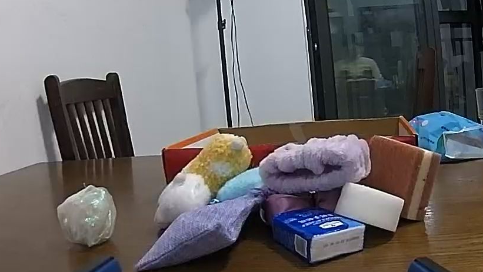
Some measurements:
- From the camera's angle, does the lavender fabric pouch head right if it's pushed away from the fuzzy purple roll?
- No.
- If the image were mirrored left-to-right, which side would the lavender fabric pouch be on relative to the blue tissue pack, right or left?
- Right.
